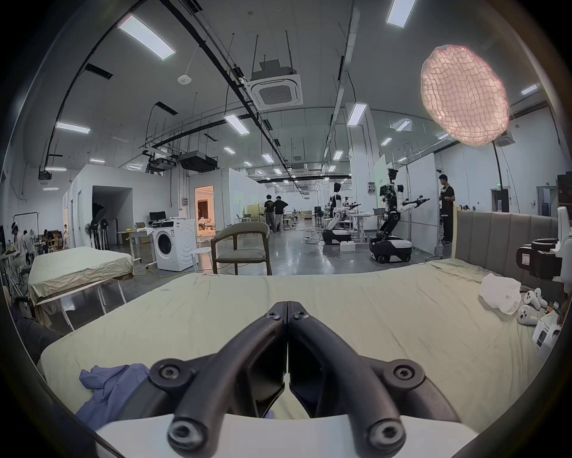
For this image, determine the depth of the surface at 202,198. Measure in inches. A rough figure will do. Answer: 290 in.
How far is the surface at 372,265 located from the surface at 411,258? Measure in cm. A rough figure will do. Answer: 85 cm.
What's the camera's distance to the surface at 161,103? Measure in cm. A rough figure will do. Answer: 381 cm.
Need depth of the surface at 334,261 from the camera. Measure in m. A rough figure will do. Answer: 2.78 m.
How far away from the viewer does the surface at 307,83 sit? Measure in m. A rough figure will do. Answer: 4.04 m.
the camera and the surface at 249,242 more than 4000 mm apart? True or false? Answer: True.
